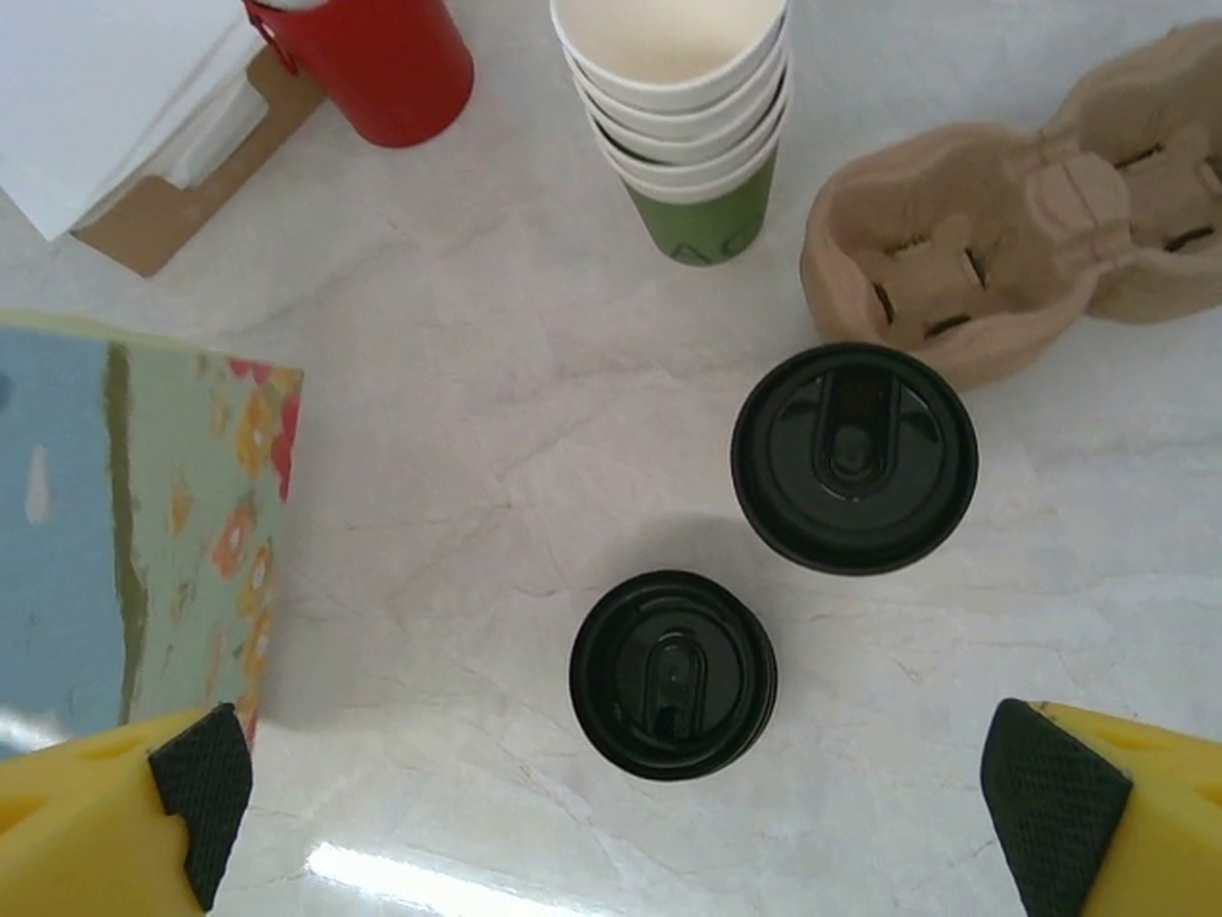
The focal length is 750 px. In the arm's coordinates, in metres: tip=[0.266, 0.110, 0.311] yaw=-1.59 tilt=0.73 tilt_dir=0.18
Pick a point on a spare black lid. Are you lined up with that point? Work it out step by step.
Spare black lid: at (673, 673)
Going straight down, the gripper lands at: (710, 679)
Gap right in the picture: about -0.017 m
Gap up in the picture: about 0.003 m
Picture right, in the arm's axes = (cos(yaw), sin(yaw)) = (cos(-1.59), sin(-1.59)) = (-0.019, -1.000)
Picture up, in the arm's axes = (-sin(yaw), cos(yaw)) = (1.000, -0.019)
Move = gap right * picture right + gap up * picture up = -0.017 * (-0.019, -1.000) + 0.003 * (1.000, -0.019) = (0.003, 0.017) m
Target = tip + move = (0.266, 0.110) + (0.003, 0.017) = (0.269, 0.127) m
Distance to move = sqrt(0.003^2 + 0.017^2) = 0.017 m
Lined up (within 0.02 m)? 0.017 < 0.02, so yes
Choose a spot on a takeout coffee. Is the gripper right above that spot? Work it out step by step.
Takeout coffee: at (854, 457)
Going straight down, the gripper lands at: (710, 679)
Gap right in the picture: about 0.058 m
Gap up in the picture: about 0.079 m
Picture right, in the arm's axes = (cos(yaw), sin(yaw)) = (cos(-1.59), sin(-1.59)) = (-0.019, -1.000)
Picture up, in the arm's axes = (-sin(yaw), cos(yaw)) = (1.000, -0.019)
Move = gap right * picture right + gap up * picture up = 0.058 * (-0.019, -1.000) + 0.079 * (1.000, -0.019) = (0.078, -0.060) m
Target = tip + move = (0.266, 0.110) + (0.078, -0.060) = (0.344, 0.050) m
Distance to move = sqrt(0.078^2 + (-0.060)^2) = 0.098 m
Lined up (within 0.02 m)? 0.098 >= 0.02, so no
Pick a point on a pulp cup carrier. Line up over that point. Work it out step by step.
Pulp cup carrier: at (1012, 230)
Going straight down, the gripper lands at: (710, 679)
Gap right in the picture: about 0.140 m
Gap up in the picture: about 0.187 m
Picture right, in the arm's axes = (cos(yaw), sin(yaw)) = (cos(-1.59), sin(-1.59)) = (-0.019, -1.000)
Picture up, in the arm's axes = (-sin(yaw), cos(yaw)) = (1.000, -0.019)
Move = gap right * picture right + gap up * picture up = 0.140 * (-0.019, -1.000) + 0.187 * (1.000, -0.019) = (0.184, -0.144) m
Target = tip + move = (0.266, 0.110) + (0.184, -0.144) = (0.450, -0.034) m
Distance to move = sqrt(0.184^2 + (-0.144)^2) = 0.234 m
Lined up already (within 0.02 m)? 0.234 >= 0.02, so no
